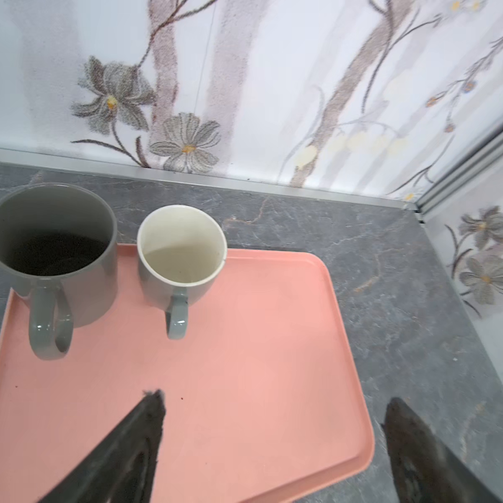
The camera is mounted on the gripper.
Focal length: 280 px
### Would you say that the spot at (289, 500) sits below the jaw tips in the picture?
Yes.

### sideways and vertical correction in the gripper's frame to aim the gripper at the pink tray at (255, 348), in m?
Move 0.02 meters left and 0.17 meters down.

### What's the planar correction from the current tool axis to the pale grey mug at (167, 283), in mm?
It's 88 millimeters left and 43 millimeters down.

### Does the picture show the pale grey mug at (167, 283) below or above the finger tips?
In the picture, the pale grey mug at (167, 283) is above the finger tips.

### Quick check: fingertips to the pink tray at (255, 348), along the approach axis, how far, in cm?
Close to 20 centimeters.

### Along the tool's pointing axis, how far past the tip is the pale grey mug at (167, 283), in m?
0.14 meters more.

